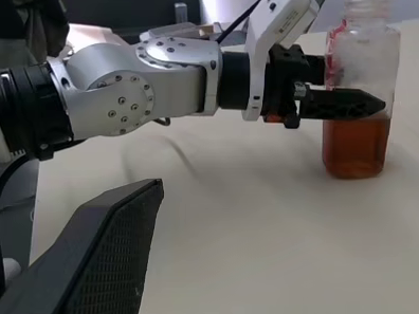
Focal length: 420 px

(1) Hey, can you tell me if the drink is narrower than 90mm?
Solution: yes
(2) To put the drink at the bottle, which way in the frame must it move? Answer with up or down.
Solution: up
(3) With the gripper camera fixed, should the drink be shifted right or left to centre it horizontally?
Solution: left
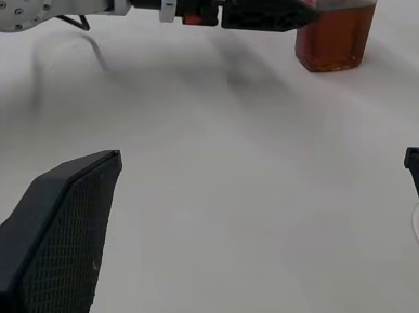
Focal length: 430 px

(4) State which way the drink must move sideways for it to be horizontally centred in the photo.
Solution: left
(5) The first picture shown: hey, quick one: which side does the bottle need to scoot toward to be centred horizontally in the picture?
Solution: left
